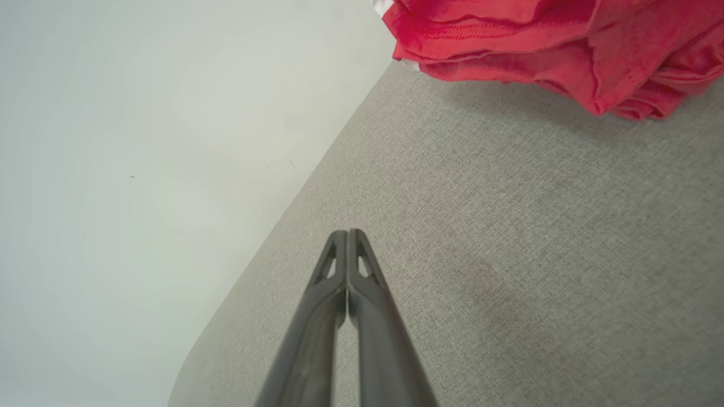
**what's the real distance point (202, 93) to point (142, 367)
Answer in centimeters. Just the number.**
76.0

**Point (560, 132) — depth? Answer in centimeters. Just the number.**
17.2

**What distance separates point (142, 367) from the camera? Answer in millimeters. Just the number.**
772

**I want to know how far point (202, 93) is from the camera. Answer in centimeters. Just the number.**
54.4

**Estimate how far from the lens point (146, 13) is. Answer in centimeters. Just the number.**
47.7

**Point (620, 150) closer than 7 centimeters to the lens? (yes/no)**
no

